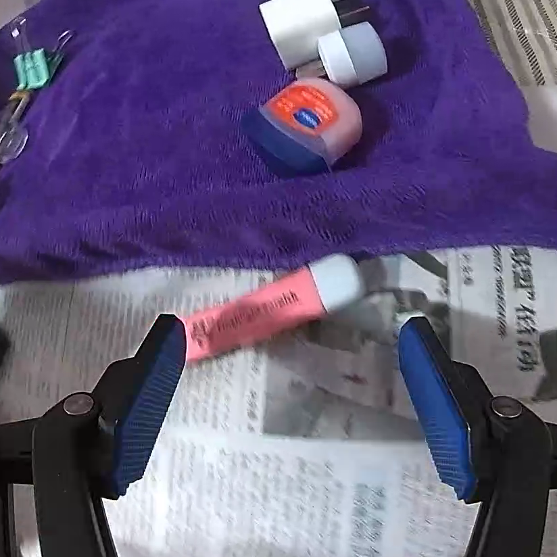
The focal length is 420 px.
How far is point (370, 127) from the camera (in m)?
0.151
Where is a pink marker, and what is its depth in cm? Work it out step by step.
Position in the image: (320, 288)
Endpoints: (261, 287), (279, 331)
Size in pixels = sqrt((279 - 261)^2 + (331 - 287)^2) = 48 px
Actual size ≈ 1.5 cm
Distance from the camera = focal length * actual size / size in pixels = 420 * 1.5 / 48 = 13.1 cm
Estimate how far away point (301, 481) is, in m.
0.113
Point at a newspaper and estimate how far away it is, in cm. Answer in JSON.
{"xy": [290, 502], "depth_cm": 11.0}
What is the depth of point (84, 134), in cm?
20.5
